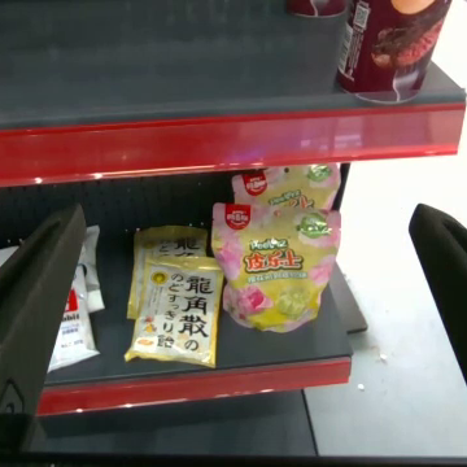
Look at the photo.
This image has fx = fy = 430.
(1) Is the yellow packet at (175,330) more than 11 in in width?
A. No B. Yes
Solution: A
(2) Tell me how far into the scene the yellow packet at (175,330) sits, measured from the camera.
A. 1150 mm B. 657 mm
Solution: B
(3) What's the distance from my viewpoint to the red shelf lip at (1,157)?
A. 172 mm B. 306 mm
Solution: B
